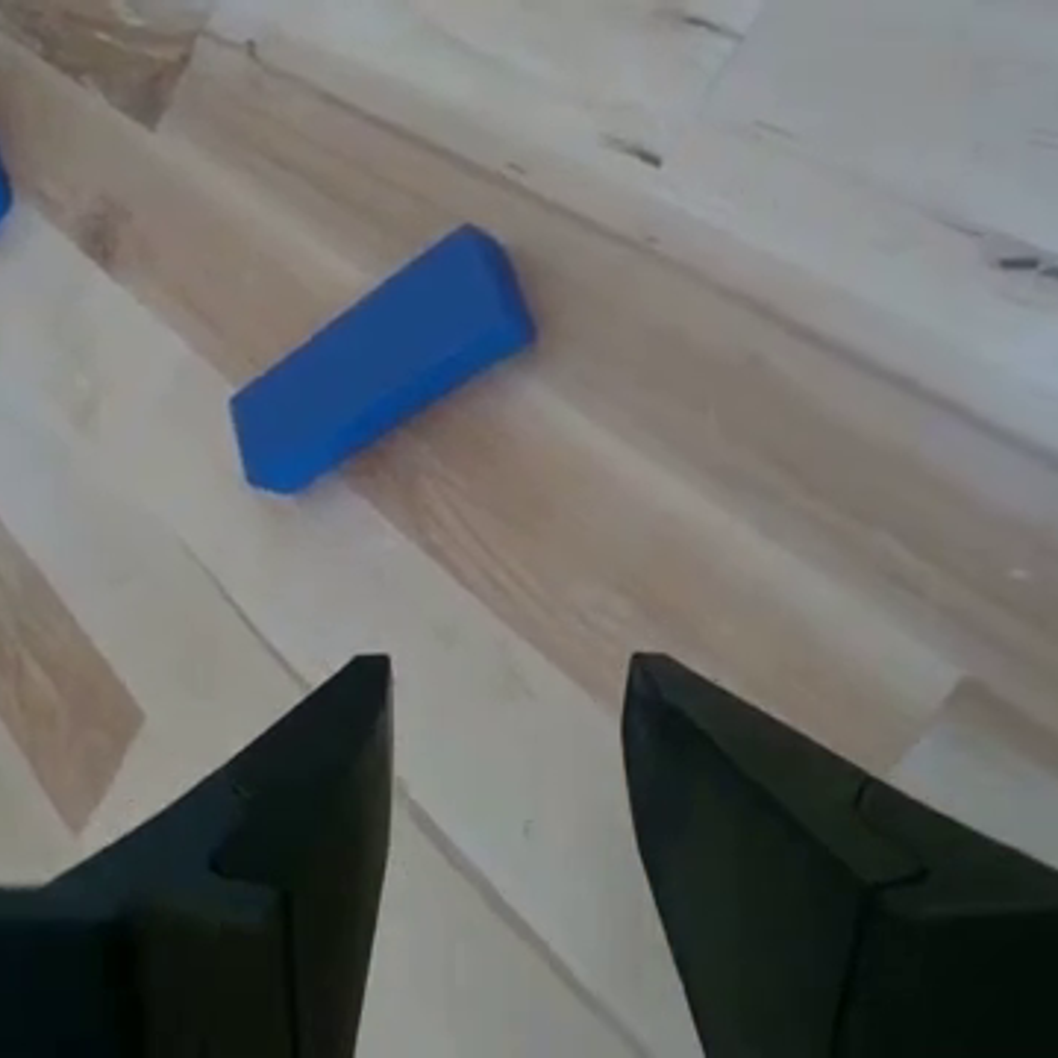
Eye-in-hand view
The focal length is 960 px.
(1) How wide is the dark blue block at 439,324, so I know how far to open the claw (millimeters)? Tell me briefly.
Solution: To fit around the dark blue block at 439,324, the fingers should spread 27mm.
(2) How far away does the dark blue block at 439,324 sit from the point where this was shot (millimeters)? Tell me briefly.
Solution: Relative to the camera, the dark blue block at 439,324 sits at a depth of 200mm.
